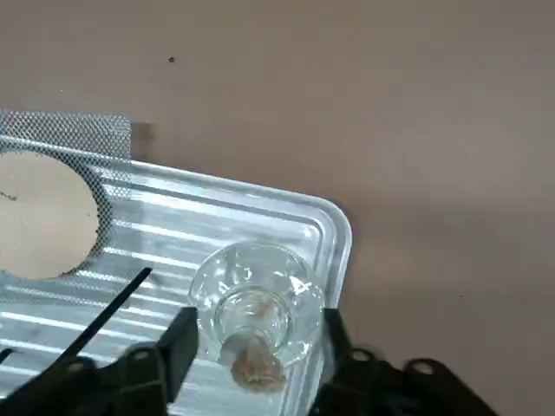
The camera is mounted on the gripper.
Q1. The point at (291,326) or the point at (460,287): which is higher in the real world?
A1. The point at (291,326).

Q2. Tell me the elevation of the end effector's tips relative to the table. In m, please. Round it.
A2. Approx. 0.08 m.

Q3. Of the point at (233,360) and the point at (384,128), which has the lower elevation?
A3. The point at (384,128).

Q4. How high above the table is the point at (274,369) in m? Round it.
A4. Approx. 0.11 m.

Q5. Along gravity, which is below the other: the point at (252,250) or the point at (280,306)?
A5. The point at (252,250).

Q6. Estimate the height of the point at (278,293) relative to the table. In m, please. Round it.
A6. Approx. 0.07 m.

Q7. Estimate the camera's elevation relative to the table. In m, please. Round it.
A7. Approx. 0.23 m.

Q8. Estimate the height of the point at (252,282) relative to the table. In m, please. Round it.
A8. Approx. 0.07 m.

